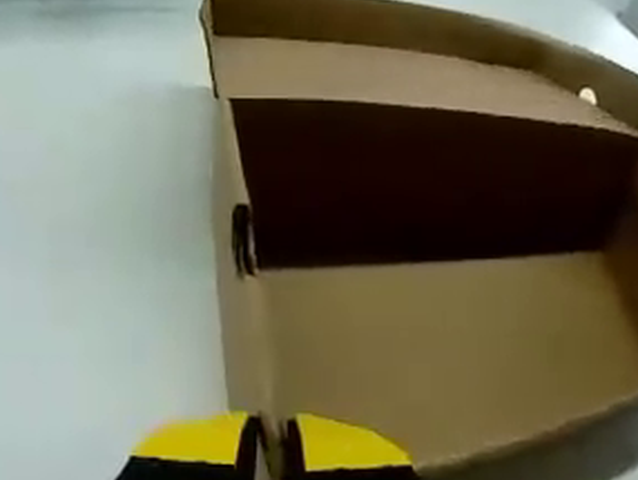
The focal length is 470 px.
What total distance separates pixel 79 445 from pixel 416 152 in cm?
20.7

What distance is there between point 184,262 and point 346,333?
3.67 inches

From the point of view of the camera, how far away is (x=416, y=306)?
24.3cm

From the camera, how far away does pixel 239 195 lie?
0.152 m

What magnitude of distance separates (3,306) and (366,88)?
8.51 inches

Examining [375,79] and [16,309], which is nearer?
[16,309]

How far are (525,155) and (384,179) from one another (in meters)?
0.086

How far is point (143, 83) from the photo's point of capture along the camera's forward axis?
332mm

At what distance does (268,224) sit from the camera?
236 mm

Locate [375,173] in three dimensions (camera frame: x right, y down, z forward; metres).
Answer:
(0.028, -0.032, 0.228)

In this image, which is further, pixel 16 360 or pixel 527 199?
pixel 527 199

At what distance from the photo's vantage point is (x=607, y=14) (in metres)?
0.940

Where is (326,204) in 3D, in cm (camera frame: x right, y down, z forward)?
(0.4, -1.8, 23.4)

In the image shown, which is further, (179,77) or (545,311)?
(179,77)

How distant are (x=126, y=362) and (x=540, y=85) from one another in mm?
336

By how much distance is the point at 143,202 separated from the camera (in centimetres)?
26.1

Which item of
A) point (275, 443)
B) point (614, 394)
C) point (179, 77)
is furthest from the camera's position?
point (179, 77)

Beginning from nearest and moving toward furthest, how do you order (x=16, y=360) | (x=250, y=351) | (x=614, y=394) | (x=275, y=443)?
1. (x=275, y=443)
2. (x=250, y=351)
3. (x=16, y=360)
4. (x=614, y=394)

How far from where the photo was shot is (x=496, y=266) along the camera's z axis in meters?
0.275

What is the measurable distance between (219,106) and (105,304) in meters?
0.114

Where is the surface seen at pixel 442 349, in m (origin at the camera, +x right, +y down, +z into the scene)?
(0.063, 0.056, 0.229)

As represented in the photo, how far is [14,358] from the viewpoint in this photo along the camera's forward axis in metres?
0.184

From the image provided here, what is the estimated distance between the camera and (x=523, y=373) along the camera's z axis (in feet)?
0.749
